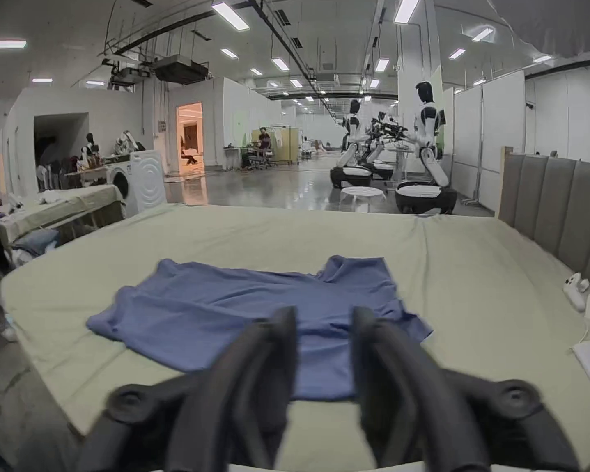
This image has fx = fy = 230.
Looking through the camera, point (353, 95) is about 7.14 m away.
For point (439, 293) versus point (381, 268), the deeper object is point (381, 268).
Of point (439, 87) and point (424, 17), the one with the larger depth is point (424, 17).
